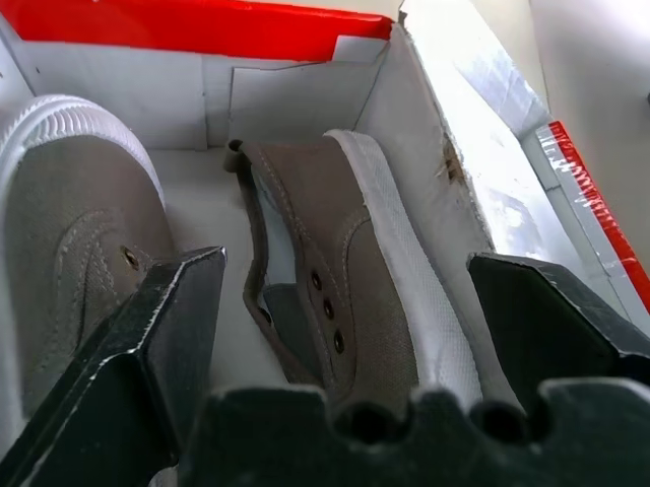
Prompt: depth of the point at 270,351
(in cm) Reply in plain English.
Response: From the lens, the point at 270,351 is about 15.7 cm away.

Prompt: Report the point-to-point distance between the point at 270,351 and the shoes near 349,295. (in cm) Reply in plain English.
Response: A string stretched from the point at 270,351 to the shoes near 349,295 would measure 4.7 cm.

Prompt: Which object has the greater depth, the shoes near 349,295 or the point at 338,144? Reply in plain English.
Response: Between the shoes near 349,295 and the point at 338,144, the greater distance from the camera belongs to the point at 338,144.

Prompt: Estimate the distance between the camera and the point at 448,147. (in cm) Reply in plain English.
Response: The distance between the camera and the point at 448,147 comes out to 13.0 cm.

